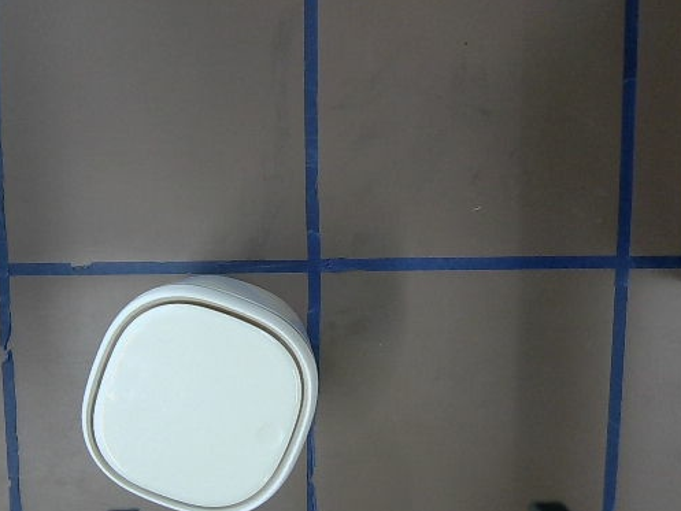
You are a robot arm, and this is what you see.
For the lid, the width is 12.8 cm.
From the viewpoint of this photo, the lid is 36.6 cm away.
